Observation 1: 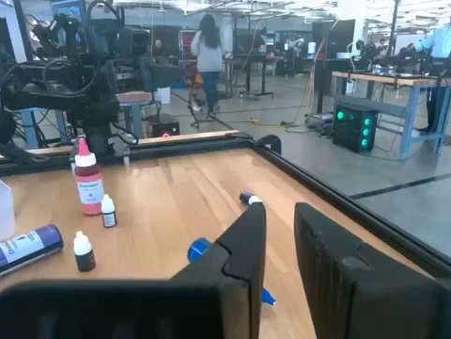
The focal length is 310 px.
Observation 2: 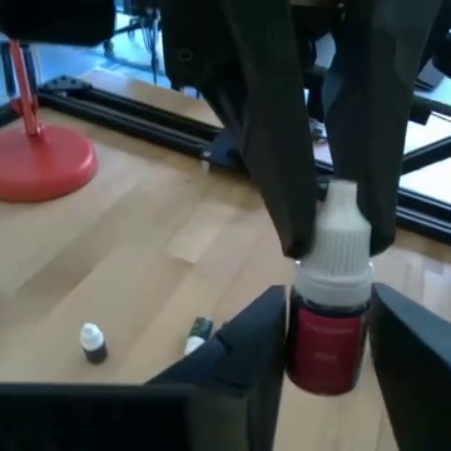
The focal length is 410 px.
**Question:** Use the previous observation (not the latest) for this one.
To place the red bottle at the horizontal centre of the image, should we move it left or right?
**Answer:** right

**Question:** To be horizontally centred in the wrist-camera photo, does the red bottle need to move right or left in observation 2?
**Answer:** left

